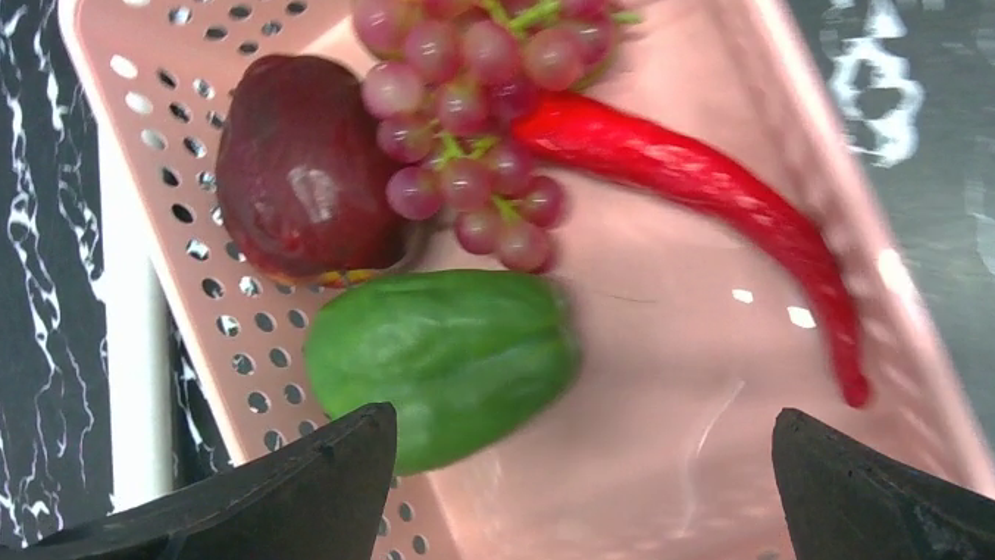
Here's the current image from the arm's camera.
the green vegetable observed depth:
20.3 cm
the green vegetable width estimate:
8.8 cm
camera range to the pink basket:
24.5 cm
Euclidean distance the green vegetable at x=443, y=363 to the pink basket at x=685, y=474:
10.3 cm
